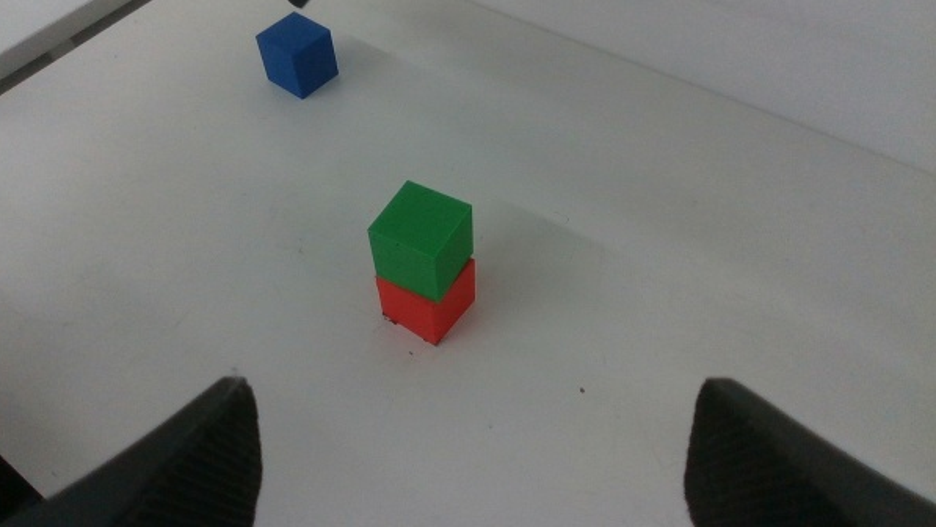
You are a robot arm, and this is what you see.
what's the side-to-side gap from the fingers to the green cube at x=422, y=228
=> Left by 16 mm
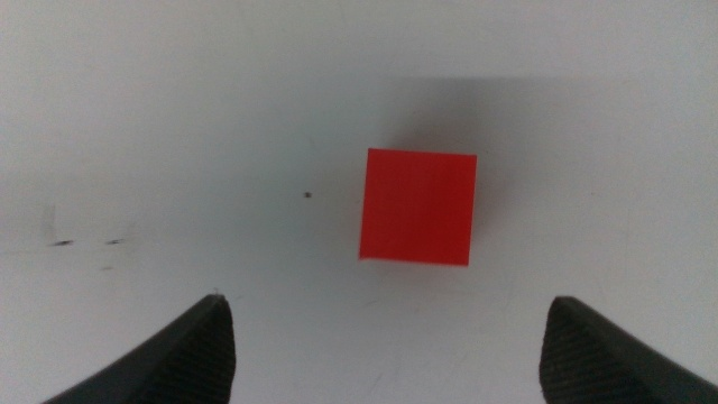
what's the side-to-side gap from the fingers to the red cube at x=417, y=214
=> Right by 19 mm
